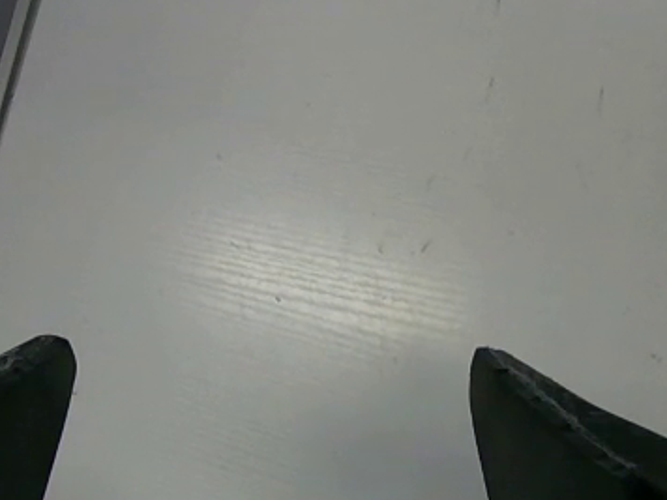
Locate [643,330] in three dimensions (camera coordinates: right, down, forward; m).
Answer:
(0.171, 0.045, 0.416)

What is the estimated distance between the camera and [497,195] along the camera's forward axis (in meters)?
0.435

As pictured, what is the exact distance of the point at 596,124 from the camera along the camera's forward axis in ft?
1.424

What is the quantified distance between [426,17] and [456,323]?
18.3cm

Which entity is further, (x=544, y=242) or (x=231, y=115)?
(x=231, y=115)

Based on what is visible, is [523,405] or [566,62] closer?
[523,405]

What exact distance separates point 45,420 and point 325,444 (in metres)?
0.308

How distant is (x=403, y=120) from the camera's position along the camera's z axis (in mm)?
447

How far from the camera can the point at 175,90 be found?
0.469m

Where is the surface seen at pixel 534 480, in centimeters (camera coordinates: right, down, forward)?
(3.0, 3.4, 10.9)

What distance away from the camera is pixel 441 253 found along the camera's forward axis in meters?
0.435

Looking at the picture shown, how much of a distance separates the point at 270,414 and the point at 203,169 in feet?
0.513

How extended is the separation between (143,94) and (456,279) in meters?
0.229

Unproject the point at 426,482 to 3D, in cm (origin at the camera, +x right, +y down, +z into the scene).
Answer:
(5.2, 13.2, 41.9)

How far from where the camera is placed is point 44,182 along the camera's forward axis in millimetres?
473

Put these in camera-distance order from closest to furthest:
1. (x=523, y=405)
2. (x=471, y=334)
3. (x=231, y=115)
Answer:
(x=523, y=405), (x=471, y=334), (x=231, y=115)

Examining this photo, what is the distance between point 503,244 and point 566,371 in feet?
0.262

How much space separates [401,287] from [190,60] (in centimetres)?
19.7

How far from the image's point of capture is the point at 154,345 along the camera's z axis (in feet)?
1.473

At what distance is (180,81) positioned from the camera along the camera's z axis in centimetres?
46.9

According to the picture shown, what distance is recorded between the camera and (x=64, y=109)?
0.478 m

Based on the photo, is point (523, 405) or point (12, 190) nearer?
point (523, 405)

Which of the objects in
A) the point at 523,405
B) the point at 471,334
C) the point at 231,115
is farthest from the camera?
the point at 231,115
